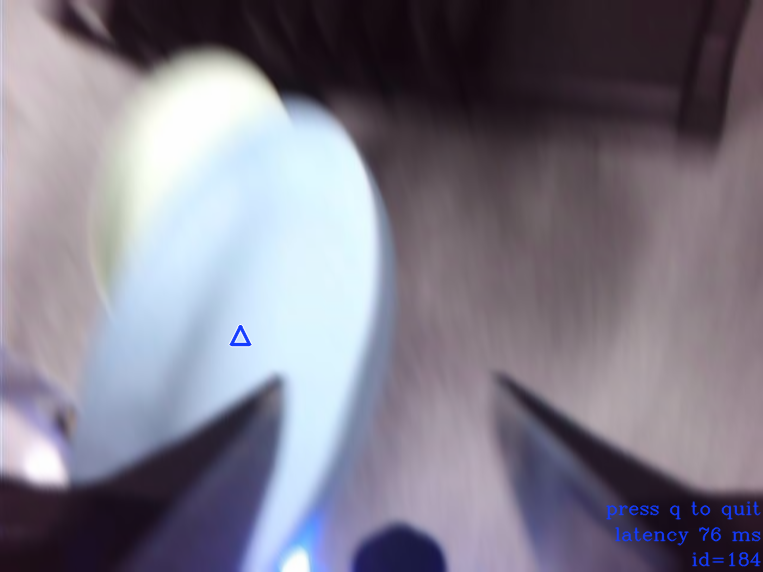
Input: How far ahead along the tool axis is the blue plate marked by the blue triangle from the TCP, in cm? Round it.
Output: 11 cm.
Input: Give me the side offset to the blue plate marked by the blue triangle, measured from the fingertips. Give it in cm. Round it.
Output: It comes to 7 cm left.
